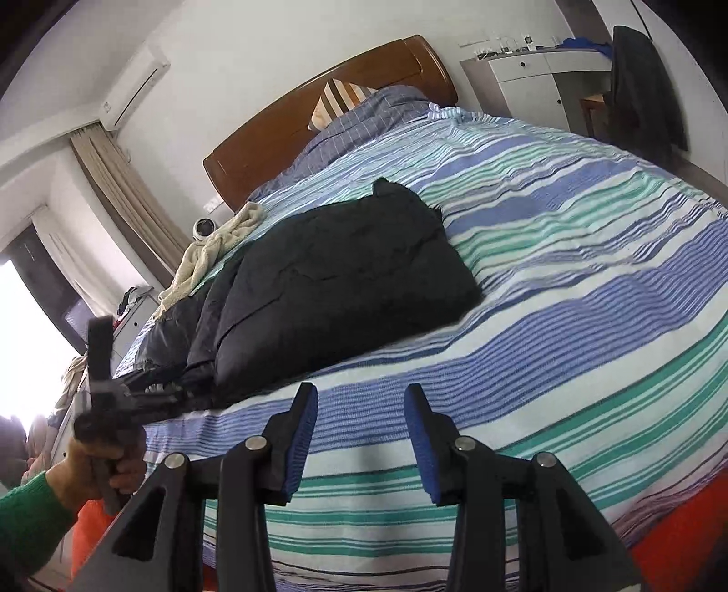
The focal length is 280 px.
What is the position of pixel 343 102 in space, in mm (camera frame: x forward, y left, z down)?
(1286, 90, -1234)

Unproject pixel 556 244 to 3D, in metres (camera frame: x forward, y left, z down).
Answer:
(0.152, -0.134, -0.048)

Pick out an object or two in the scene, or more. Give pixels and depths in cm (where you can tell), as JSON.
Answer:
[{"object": "jacket", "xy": [341, 283]}, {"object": "striped pillow", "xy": [341, 95], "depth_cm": 127.0}, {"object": "white dresser", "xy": [537, 82]}, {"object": "wooden headboard", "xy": [284, 125], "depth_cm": 146.4}, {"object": "hanging dark garment", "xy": [645, 91]}, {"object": "cream cloth", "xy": [213, 246], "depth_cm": 87.2}]

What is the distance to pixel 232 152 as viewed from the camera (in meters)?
1.59

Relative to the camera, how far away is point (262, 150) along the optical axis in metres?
1.57

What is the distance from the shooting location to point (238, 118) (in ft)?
4.95

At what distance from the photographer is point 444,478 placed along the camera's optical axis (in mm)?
63

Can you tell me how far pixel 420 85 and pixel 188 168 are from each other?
184.4 centimetres

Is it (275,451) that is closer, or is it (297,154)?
(275,451)

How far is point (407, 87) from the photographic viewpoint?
1.16 metres

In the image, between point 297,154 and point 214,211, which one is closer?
point 297,154

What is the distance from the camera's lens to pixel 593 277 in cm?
11.5

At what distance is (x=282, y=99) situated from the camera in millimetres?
1363

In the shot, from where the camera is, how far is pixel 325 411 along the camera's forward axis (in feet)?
0.49

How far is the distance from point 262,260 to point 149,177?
8.560 ft

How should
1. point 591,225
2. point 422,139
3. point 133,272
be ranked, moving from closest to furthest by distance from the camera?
point 591,225 < point 422,139 < point 133,272

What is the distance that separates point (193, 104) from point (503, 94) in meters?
2.12

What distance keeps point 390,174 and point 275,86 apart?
1637mm
